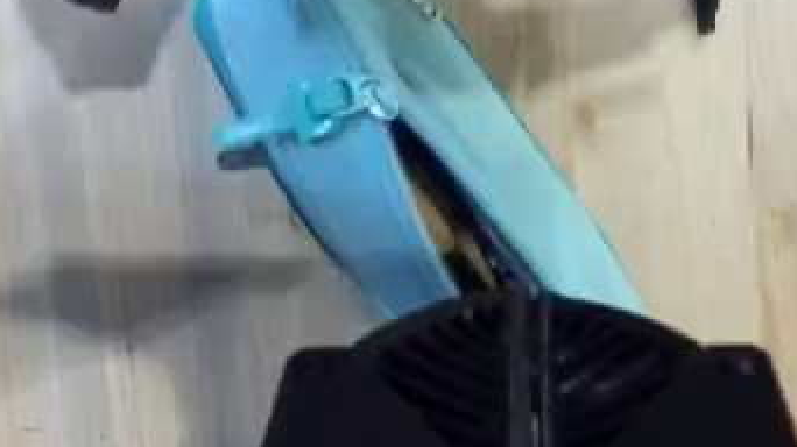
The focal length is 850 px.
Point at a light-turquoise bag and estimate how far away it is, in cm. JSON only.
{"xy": [374, 112], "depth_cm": 24.6}
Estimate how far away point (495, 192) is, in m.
0.27
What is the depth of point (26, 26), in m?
0.30
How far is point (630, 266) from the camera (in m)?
0.38
